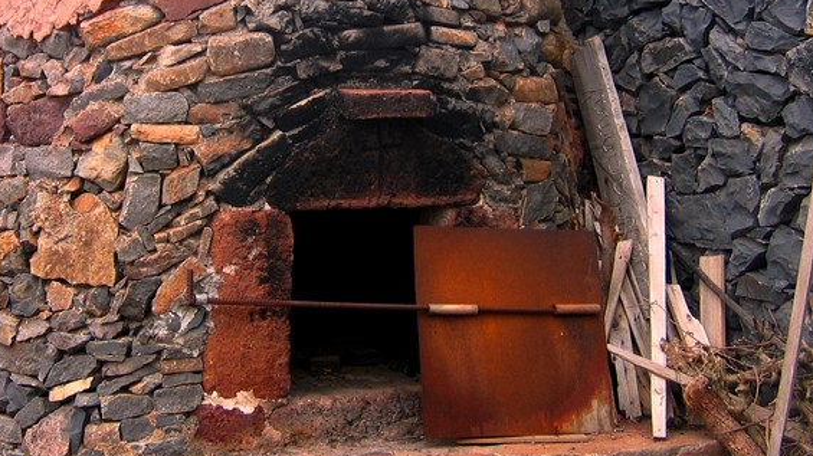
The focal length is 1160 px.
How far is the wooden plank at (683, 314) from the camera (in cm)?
485.5
